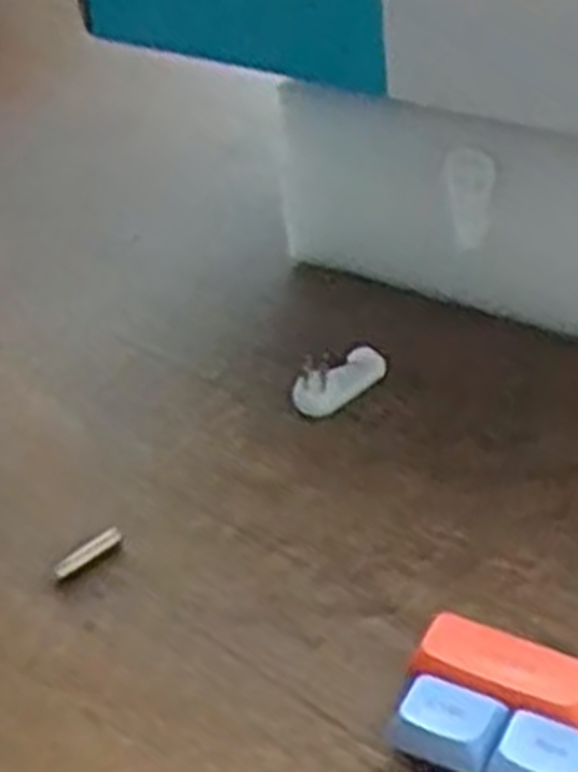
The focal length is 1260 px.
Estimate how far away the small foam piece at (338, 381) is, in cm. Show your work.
Endpoints: (294, 407), (376, 350)
True size ≈ 2.9 cm
Apparent size = √((376 − 294)² + (407 − 350)²) = 100 px
Distance from the camera = focal length × true size / apparent size = 1260 × 2.9 / 100 = 36.5 cm
